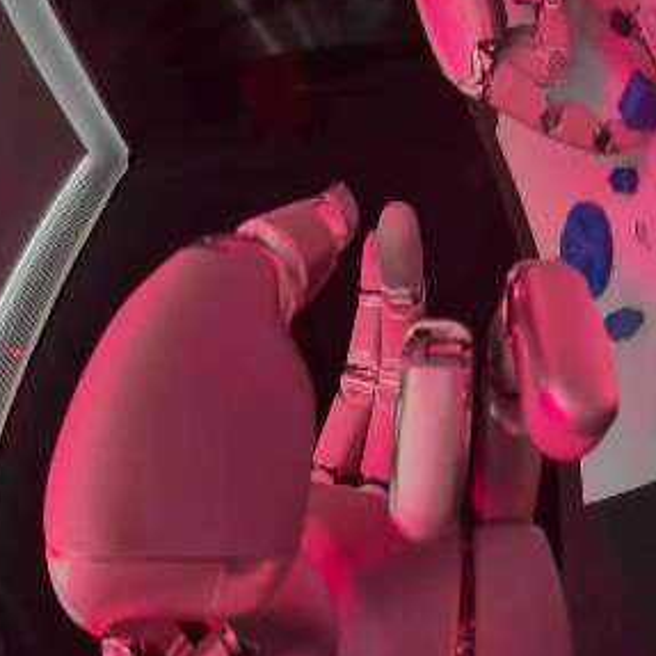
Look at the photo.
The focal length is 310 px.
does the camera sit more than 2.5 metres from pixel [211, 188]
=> nope
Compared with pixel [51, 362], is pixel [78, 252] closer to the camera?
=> nope
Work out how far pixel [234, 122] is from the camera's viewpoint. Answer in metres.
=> 1.38
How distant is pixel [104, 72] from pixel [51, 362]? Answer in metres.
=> 1.48
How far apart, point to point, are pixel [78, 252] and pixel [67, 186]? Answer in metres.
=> 0.35
